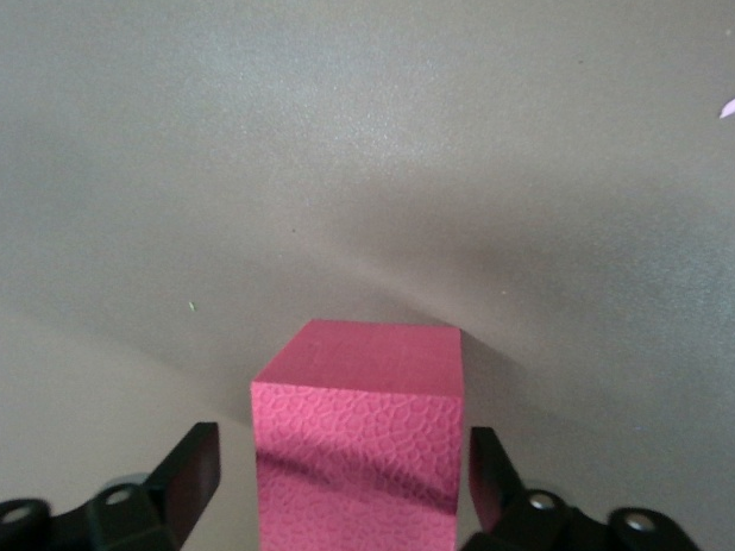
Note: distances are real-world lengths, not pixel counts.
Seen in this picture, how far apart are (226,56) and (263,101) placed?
21 millimetres

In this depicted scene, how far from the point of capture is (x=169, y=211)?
188 millimetres

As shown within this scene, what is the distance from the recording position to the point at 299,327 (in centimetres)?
18.8

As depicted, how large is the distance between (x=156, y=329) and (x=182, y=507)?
0.10 metres

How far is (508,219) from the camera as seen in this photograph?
6.48 inches

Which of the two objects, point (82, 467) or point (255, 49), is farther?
point (82, 467)

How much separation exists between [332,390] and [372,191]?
7.8 cm

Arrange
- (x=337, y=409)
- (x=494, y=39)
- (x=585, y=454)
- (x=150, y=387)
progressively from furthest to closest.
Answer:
(x=150, y=387) → (x=585, y=454) → (x=494, y=39) → (x=337, y=409)

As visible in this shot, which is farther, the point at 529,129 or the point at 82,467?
the point at 82,467

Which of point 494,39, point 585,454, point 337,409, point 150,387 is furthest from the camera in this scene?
point 150,387

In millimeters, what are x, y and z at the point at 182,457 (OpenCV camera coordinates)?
(-51, 51, 128)

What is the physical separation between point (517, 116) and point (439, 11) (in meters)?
0.04

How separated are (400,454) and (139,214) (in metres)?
0.14

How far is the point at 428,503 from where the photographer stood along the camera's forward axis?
128 mm

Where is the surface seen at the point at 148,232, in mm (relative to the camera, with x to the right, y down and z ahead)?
(-91, -18, 191)

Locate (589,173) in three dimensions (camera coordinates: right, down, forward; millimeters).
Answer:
(76, -35, 157)

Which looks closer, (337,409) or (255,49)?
(337,409)

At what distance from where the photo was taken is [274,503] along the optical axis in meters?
0.14

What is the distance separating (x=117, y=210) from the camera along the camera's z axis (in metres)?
0.19

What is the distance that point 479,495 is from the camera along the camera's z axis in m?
0.14

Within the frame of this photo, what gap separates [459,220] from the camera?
0.550 ft

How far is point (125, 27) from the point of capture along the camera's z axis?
0.576 feet

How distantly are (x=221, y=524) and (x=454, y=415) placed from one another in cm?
15.3
